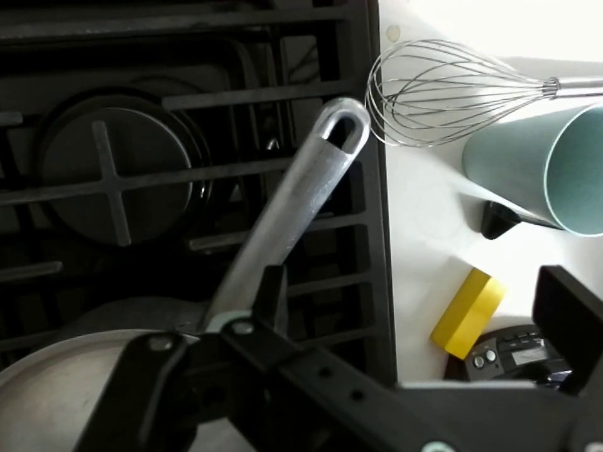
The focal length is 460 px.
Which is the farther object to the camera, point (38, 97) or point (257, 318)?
point (38, 97)

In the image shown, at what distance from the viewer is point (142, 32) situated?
315 millimetres

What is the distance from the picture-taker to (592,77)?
1.340 ft

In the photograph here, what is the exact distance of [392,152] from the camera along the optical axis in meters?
0.392

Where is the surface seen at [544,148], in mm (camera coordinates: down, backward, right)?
(-49, -282, 153)

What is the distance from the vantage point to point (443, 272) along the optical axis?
42.9 cm

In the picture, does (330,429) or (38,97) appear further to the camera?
(38,97)

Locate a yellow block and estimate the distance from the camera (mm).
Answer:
[468,314], 416 mm

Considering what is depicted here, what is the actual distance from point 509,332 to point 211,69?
1.199 ft

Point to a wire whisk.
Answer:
(455, 93)

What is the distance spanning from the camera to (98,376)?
246mm

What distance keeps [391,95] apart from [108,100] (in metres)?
0.218

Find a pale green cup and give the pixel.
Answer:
[508, 161]

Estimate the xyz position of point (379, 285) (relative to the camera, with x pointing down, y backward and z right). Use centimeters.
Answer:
(5.0, -38.2, 6.6)

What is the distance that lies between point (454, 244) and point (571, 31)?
0.703 feet

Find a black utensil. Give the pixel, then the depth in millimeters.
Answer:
(496, 220), 411 millimeters

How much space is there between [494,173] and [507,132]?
0.032 m

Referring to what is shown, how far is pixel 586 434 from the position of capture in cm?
7.0

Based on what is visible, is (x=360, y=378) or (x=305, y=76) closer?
(x=360, y=378)

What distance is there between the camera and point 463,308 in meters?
0.422

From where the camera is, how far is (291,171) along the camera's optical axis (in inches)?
9.73
